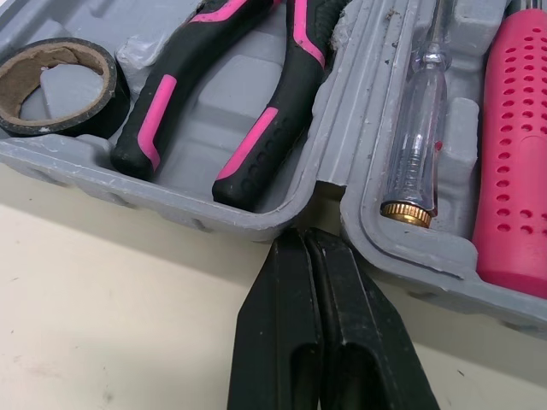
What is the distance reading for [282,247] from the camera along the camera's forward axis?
84 millimetres

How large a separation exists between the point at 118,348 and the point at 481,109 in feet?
0.450

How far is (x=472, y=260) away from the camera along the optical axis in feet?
0.261

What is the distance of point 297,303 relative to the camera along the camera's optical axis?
0.064m

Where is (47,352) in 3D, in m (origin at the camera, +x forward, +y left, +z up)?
(0.093, 0.064, -0.041)

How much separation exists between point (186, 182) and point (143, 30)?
6.4 centimetres

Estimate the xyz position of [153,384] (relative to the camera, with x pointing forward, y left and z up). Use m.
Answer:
(0.089, 0.033, -0.048)

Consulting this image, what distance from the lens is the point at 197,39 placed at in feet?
0.366

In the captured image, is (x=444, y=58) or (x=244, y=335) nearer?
(x=244, y=335)

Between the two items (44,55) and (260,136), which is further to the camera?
(44,55)

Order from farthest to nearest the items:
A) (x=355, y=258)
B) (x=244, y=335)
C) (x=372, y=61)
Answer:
(x=372, y=61) > (x=355, y=258) > (x=244, y=335)

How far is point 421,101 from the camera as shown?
0.354ft

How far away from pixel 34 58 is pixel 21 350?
9.4cm

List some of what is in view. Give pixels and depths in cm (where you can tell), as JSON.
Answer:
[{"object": "hinge notch", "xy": [329, 192]}, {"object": "clear-handled screwdriver", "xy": [419, 128]}, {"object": "tape roll", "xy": [60, 85], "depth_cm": 11.4}]

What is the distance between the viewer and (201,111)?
111 mm

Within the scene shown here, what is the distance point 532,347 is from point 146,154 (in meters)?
0.119

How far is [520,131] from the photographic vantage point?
9.6 centimetres

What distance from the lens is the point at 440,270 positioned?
76 millimetres
